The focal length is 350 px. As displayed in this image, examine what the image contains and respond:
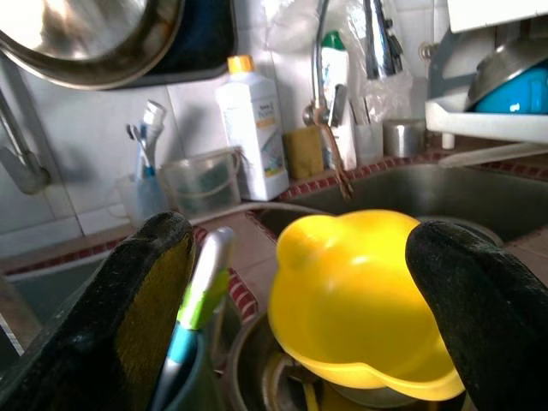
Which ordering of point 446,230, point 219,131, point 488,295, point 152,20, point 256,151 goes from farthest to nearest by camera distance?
1. point 219,131
2. point 256,151
3. point 152,20
4. point 446,230
5. point 488,295

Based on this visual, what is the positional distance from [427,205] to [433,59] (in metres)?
0.290

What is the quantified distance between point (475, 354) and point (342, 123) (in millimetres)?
589

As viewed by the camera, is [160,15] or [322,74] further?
[322,74]

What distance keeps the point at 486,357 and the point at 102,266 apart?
79mm

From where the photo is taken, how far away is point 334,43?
1.960ft

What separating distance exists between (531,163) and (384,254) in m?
0.463

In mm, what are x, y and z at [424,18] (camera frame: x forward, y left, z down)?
(721, -309, -387)

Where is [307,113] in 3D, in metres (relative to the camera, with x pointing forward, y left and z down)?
(0.654, -0.058, -0.169)

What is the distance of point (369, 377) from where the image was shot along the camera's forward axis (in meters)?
0.164

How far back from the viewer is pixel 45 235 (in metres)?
0.536

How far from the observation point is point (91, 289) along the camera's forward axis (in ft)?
0.204

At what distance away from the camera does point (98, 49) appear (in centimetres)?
44.1

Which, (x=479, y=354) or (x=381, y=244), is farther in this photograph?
(x=381, y=244)

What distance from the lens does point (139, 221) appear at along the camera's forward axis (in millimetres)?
533

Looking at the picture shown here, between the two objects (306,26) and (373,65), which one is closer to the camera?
(373,65)

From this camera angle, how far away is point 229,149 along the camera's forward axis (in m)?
0.550

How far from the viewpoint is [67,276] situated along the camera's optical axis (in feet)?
1.569

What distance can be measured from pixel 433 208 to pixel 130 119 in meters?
0.575

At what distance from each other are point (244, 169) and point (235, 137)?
54 mm

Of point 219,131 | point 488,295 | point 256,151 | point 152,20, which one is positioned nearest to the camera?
point 488,295

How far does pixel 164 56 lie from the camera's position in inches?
19.75

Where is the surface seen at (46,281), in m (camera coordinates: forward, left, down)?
(0.471, 0.317, 0.109)
